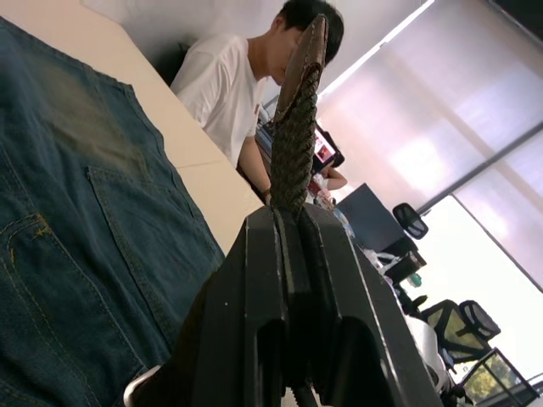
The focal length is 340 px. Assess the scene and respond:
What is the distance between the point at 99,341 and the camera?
21.0 centimetres

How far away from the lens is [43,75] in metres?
0.377

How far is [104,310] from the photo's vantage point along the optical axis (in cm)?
22.6

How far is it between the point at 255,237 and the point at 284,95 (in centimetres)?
4.6

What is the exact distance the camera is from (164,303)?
0.284m

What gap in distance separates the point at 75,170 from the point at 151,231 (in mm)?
90

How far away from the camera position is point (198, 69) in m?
0.873

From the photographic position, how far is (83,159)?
12.86 inches

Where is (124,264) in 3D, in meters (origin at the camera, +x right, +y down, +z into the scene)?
(-0.121, 0.050, 0.277)

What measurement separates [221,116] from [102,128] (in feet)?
1.928

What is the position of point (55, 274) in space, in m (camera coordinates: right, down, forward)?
(-0.140, 0.045, 0.217)

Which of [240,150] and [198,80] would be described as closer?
[198,80]

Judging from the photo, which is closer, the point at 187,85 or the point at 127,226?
the point at 127,226

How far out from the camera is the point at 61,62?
431 mm

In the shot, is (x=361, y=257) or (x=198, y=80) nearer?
(x=361, y=257)

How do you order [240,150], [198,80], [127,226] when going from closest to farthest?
1. [127,226]
2. [198,80]
3. [240,150]

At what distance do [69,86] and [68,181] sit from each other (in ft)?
0.619

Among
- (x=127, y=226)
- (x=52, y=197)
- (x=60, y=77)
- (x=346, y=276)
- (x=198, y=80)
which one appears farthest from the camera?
(x=198, y=80)

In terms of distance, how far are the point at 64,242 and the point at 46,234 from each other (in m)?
0.012

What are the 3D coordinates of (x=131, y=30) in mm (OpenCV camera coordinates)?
(-345, -434, 831)

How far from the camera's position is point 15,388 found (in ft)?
0.536

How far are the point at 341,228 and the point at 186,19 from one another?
1038mm

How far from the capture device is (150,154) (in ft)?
1.459
